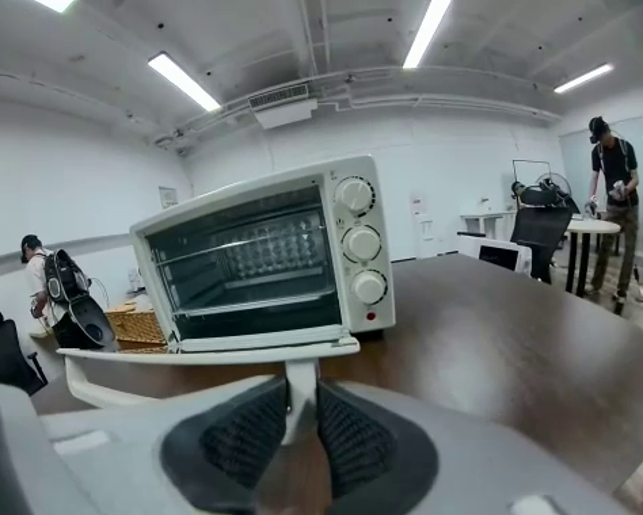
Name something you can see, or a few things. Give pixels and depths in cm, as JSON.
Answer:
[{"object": "white handle", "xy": [297, 397], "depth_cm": 9.7}]

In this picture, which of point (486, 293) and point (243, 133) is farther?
point (243, 133)

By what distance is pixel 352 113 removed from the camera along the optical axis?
10.847 feet

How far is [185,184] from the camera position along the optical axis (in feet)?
11.401

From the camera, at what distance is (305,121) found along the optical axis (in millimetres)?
3386

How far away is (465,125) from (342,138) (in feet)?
7.772

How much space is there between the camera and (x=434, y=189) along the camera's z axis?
11.131 feet

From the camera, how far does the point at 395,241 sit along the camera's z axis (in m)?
3.597

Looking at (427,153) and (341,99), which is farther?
(427,153)

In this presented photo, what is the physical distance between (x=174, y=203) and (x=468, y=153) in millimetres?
5396

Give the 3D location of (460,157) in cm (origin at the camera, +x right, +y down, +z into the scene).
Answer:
(253.5, -185.1, 325.1)

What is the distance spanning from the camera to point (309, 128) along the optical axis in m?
3.402

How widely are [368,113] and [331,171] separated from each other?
3991 mm

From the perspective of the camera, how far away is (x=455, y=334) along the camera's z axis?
10.89 inches

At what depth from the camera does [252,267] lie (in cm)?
51.8

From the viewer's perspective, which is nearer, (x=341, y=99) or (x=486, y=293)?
(x=486, y=293)

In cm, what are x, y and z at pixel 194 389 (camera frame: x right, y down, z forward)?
(-18.1, 18.7, 22.5)

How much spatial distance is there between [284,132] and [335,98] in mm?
1084
